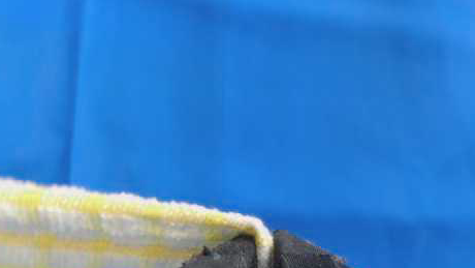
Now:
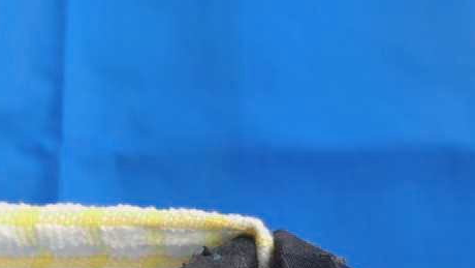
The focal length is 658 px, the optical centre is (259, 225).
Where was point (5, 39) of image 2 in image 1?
[23, 97]
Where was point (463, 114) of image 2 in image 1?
[402, 188]
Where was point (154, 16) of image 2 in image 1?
[150, 84]
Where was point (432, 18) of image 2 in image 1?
[384, 102]
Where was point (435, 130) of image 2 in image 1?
[378, 201]
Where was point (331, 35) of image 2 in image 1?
[299, 112]
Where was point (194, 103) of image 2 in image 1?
[179, 165]
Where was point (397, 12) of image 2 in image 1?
[355, 95]
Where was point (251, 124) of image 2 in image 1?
[226, 186]
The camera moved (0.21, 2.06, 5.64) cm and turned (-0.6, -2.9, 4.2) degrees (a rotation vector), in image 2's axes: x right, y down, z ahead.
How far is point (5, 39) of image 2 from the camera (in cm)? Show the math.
In image 1: (23, 97)
Lens distortion: small
Without the rotation = (23, 97) rotated by (0.6, 2.9, -4.2) degrees = (51, 108)
Parallax in y = 108 - 39 = 69 px
Pixels from centre = 108 - 225 = -117 px
Depth = (focal length * move down - pixels from centre * move ahead) / parallax = (658 * 2.06 - (-117) * 5.64) / 69 = (1355.48 - (-659.88)) / 69 = 2015.36 / 69 = 29.2 cm
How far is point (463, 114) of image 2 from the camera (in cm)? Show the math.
In image 1: (402, 188)
Lens distortion: small
Without the rotation = (402, 188) rotated by (0.6, 2.9, -4.2) degrees = (434, 169)
Parallax in y = 169 - 114 = 55 px
Pixels from centre = 169 - 225 = -56 px
Depth = (focal length * move down - pixels from centre * move ahead) / parallax = (658 * 2.06 - (-56) * 5.64) / 55 = (1355.48 - (-315.84)) / 55 = 1671.32 / 55 = 30.4 cm
